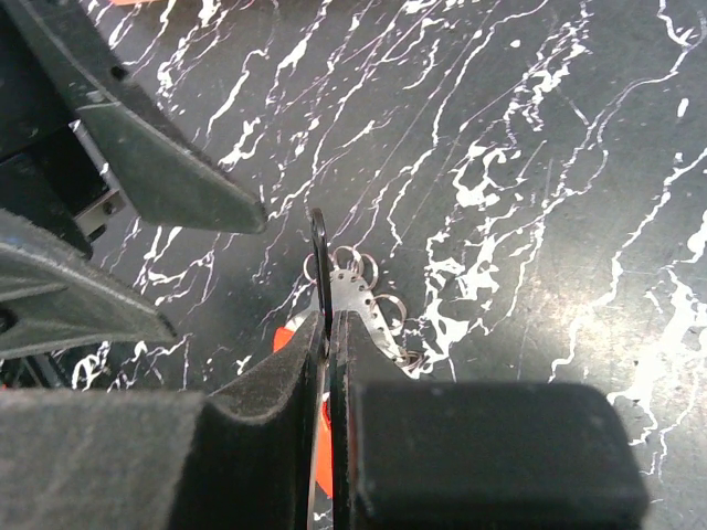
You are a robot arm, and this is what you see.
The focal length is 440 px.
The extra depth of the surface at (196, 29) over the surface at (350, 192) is 0.099 m.
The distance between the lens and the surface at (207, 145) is 0.366 m.
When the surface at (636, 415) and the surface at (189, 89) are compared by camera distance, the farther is the surface at (189, 89).
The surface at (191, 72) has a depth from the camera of 0.392 m.
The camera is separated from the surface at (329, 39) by 0.334 m.
